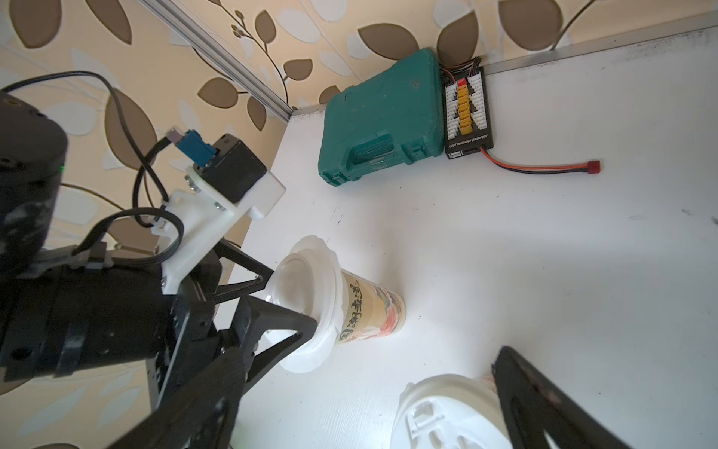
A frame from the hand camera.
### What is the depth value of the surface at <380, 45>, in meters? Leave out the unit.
0.475

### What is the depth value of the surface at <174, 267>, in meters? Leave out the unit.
0.151

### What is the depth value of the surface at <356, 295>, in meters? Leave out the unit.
0.257

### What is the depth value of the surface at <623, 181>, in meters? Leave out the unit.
0.280

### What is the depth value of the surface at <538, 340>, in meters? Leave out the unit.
0.276

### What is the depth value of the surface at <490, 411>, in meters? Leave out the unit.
0.138

